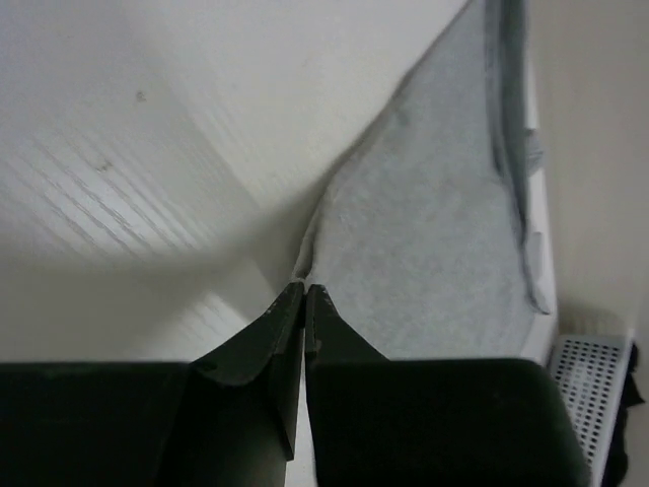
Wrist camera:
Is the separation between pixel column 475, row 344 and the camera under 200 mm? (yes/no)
No.
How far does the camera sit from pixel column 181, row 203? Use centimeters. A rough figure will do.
Maybe 14 cm.
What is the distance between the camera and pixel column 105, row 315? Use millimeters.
Around 123 mm.
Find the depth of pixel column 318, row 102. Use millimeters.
Looks like 178 mm.
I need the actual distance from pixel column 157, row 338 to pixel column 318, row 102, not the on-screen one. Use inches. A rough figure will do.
They're about 5 in apart.
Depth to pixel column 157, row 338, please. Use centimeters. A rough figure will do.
Looks like 14 cm.
